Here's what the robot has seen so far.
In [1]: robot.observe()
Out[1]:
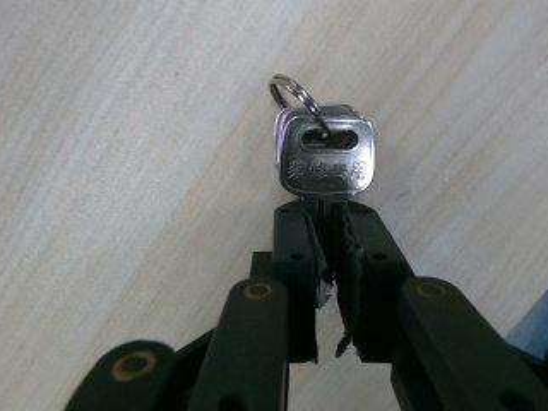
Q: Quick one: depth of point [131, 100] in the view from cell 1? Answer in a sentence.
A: The depth of point [131, 100] in the view from cell 1 is 10.5 centimeters.
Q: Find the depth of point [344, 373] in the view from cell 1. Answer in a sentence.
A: Point [344, 373] in the view from cell 1 sits 12.2 centimeters from the camera.
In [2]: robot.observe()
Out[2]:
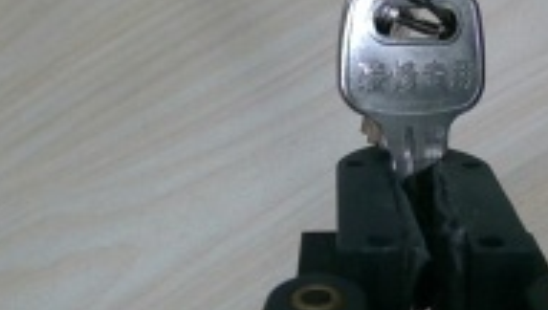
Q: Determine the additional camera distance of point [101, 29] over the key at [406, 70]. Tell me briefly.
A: Depth-wise, point [101, 29] exceeds the key at [406, 70] by 15.4 centimeters.
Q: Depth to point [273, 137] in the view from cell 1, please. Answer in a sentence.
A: The depth of point [273, 137] in the view from cell 1 is 10.6 centimeters.
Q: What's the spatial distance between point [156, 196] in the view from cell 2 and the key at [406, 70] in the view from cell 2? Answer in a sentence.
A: From point [156, 196] in the view from cell 2 to the key at [406, 70] in the view from cell 2 it is 15.3 centimeters.
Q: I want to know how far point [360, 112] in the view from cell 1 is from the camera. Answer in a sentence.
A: The estimated depth of point [360, 112] in the view from cell 1 from the camera is 10.5 centimeters.
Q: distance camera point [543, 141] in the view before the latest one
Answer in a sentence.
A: The z-distance from the camera to point [543, 141] in the view before the latest one is 10.6 centimeters.
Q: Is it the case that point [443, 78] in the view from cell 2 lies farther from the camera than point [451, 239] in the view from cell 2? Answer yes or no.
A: Yes.
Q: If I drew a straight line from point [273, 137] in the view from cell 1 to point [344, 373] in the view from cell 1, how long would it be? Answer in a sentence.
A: Point [344, 373] in the view from cell 1 lies at a distance from point [273, 137] in the view from cell 1 of about 8.0 centimeters.
